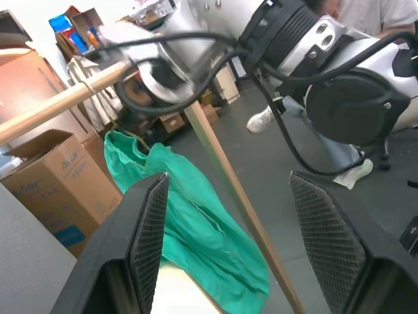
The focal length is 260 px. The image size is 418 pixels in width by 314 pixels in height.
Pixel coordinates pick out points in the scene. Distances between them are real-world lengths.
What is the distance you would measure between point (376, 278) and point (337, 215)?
0.056 ft

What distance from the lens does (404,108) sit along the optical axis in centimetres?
19.9

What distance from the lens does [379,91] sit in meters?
0.198

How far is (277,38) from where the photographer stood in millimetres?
217

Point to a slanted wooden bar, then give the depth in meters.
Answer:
(222, 170), 0.589 meters

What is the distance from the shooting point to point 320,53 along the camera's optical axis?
8.27 inches

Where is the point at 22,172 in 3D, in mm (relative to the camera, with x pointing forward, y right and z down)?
(1049, -764, 60)

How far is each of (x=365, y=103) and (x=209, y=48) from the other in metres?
0.148

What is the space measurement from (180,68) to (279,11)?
10.9 centimetres

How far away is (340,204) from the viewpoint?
0.073 meters

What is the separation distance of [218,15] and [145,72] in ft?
0.304

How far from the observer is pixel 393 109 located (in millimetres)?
201

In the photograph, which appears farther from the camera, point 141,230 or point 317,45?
point 317,45

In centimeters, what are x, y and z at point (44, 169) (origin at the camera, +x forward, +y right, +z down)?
(104.0, -66.6, 4.6)

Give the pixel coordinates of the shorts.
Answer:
[190,223]

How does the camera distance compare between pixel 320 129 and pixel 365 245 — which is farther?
pixel 320 129

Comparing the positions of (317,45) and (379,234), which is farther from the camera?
(317,45)

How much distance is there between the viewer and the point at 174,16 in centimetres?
25.1

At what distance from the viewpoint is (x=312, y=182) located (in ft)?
0.290
